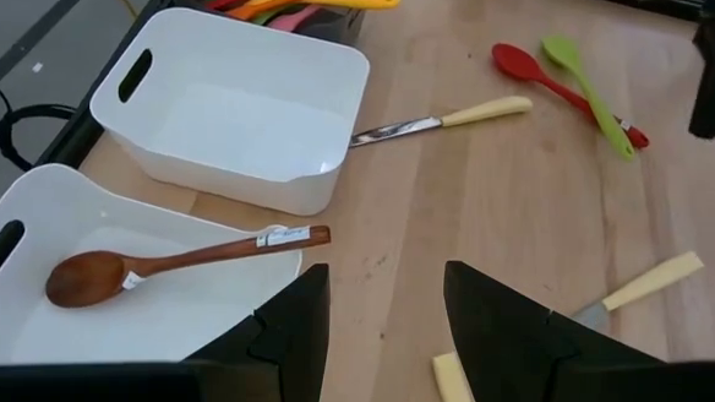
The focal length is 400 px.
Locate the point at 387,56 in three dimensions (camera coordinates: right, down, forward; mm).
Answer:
(35, -167, 463)

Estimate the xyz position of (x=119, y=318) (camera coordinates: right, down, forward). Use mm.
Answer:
(-177, 87, 287)

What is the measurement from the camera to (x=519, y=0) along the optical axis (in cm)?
54.9

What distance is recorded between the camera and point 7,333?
0.26m

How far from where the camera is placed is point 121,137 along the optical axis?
0.953ft

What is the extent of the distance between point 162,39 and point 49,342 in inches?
10.20

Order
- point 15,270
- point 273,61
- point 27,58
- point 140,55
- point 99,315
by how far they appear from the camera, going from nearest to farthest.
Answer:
point 15,270 < point 99,315 < point 140,55 < point 273,61 < point 27,58

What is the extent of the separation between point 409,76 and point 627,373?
43.8 cm

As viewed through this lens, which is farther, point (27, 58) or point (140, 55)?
point (27, 58)

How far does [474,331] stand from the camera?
0.09 metres

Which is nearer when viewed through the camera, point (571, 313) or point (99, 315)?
point (99, 315)

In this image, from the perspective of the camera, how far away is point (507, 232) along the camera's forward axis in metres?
0.37

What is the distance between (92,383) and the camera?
3.5 centimetres

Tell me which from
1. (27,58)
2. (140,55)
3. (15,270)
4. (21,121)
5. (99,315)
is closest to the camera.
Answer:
(15,270)

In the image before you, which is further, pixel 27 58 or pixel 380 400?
pixel 27 58

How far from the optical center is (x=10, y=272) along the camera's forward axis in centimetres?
25.4

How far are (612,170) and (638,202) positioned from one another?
4.0 centimetres

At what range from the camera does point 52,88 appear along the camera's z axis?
141.1 centimetres

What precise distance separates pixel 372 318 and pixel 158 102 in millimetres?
276

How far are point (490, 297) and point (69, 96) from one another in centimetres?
175.2

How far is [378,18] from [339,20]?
14.8 cm

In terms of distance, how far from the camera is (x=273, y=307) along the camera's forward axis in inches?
3.04

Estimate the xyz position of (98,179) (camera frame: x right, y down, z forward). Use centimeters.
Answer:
(-22.8, -1.9, 34.1)
